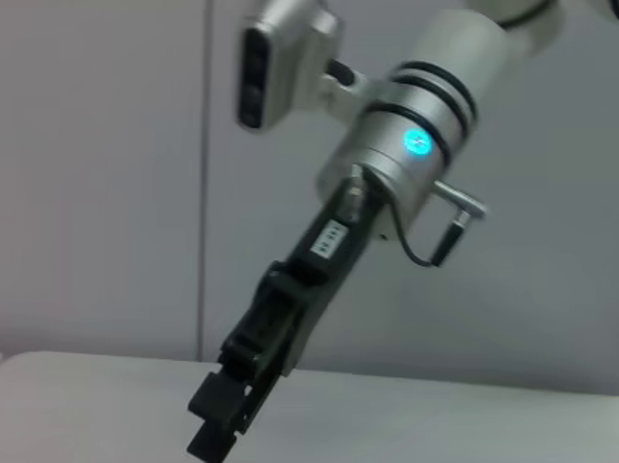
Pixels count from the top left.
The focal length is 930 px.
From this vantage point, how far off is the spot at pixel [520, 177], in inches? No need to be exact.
31 in
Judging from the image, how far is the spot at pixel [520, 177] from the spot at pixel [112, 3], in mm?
374 mm
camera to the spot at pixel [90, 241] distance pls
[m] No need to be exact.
0.84 m
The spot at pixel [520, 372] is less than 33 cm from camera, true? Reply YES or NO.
NO
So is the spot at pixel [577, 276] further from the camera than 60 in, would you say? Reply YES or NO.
NO
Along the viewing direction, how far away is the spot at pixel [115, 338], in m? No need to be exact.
0.85 m
